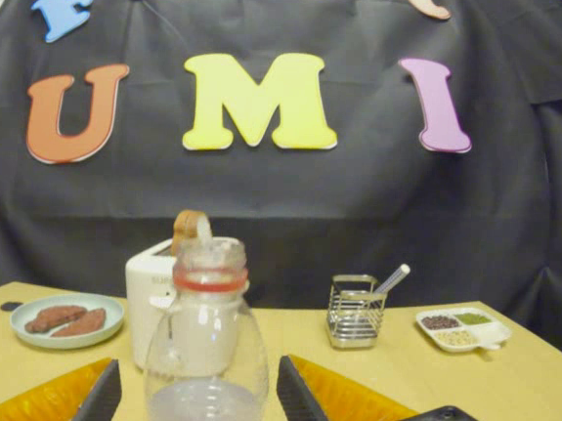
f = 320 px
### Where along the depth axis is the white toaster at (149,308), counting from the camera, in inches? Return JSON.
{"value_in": 12.4}

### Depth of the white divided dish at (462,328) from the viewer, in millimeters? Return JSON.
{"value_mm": 446}

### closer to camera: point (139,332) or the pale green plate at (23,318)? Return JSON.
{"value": "point (139,332)"}

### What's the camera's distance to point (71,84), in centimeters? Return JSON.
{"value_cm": 70.6}

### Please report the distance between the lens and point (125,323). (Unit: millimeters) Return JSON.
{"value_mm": 460}

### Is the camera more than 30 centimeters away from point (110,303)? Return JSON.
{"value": true}

